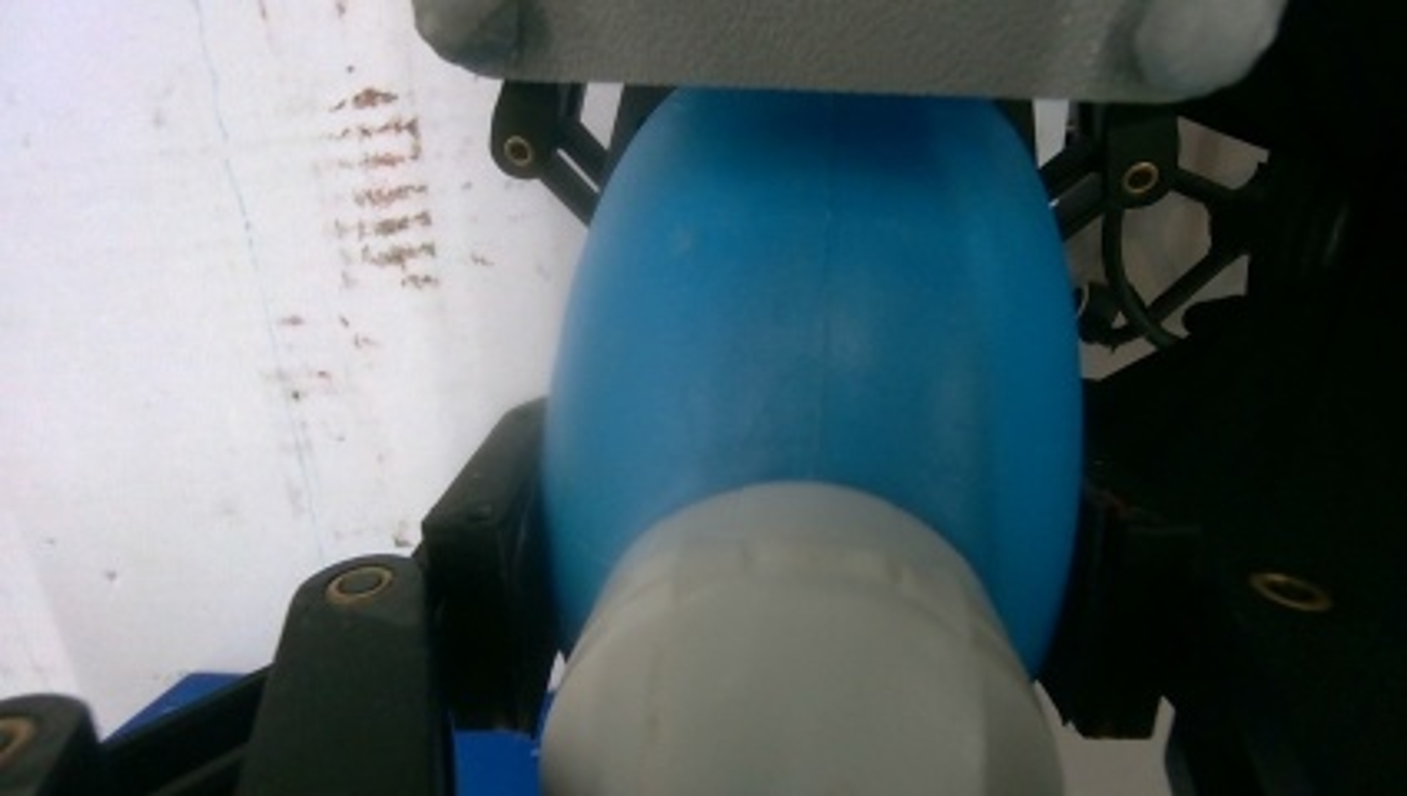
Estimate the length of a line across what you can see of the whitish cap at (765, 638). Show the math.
True span ≈ 3.3 cm
Edge pixels: (582, 638), (1003, 638)
Span in the image = 1003 − 582 = 421 px
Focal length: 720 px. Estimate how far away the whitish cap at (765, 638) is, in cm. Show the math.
Depth = focal length × true span ÷ span in the image = 720 × 3.3 ÷ 421 = 5.6 cm
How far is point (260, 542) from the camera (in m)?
0.33
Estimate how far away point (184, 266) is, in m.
0.29
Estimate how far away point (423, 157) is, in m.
0.28
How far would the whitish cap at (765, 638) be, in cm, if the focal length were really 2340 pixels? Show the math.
Depth = focal length × true span ÷ span in the image = 2340 × 3.3 ÷ 421 = 18.3 cm
